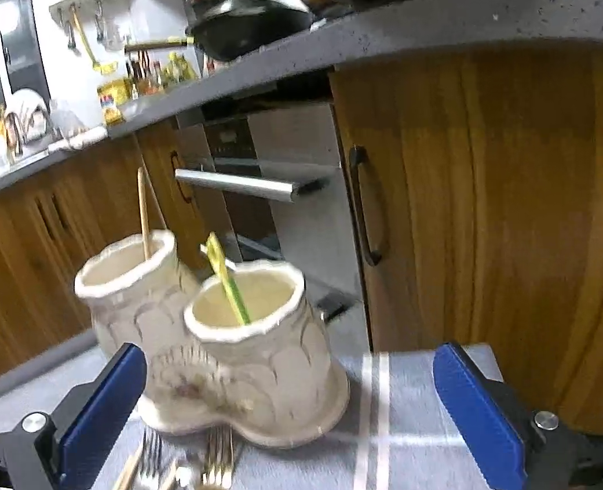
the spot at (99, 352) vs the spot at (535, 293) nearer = the spot at (535, 293)
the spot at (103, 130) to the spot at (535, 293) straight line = 1.300 m
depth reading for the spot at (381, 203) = 0.406 m
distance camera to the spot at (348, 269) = 0.513 m
